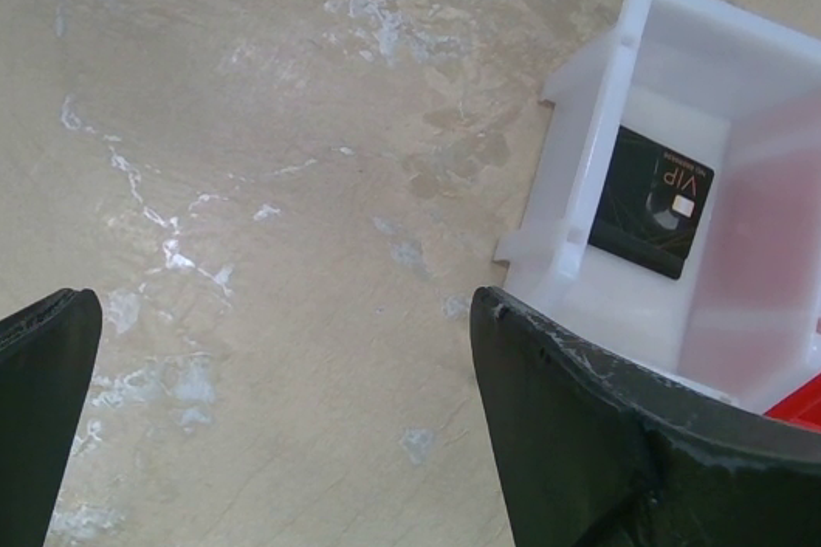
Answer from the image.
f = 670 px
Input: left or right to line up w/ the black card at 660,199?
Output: Relative to the end effector, the black card at 660,199 falls on the right.
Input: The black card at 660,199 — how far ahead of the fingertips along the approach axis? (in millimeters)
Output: The black card at 660,199 lies ahead of the gripper tips, along the gripper axis, by 150 mm.
